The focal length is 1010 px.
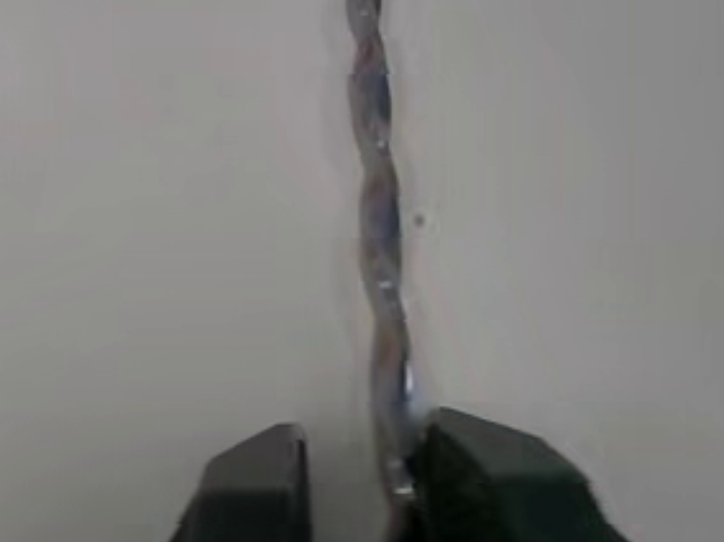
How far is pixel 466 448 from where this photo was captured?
3.41 inches

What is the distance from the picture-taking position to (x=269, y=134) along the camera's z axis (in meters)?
0.123

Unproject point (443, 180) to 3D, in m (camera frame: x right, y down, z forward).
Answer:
(0.009, -0.010, 0.120)

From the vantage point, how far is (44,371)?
0.345 feet

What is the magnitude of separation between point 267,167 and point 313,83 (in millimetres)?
14

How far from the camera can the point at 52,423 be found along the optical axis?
0.102 metres

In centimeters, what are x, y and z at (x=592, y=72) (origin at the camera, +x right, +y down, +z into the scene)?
(2.8, -2.4, 13.0)

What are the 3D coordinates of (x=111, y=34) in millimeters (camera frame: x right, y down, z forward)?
(-33, -31, 132)

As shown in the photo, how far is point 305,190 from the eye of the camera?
4.66 inches

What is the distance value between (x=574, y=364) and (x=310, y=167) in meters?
0.038

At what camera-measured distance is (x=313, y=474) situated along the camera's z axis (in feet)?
0.321

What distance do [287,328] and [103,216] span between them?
27mm

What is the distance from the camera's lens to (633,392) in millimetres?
105

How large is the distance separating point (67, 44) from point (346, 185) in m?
0.043

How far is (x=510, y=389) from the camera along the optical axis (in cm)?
10.4

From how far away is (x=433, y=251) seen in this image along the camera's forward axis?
0.374 feet

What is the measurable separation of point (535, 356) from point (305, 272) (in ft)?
0.086

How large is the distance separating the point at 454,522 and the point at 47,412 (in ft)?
0.147
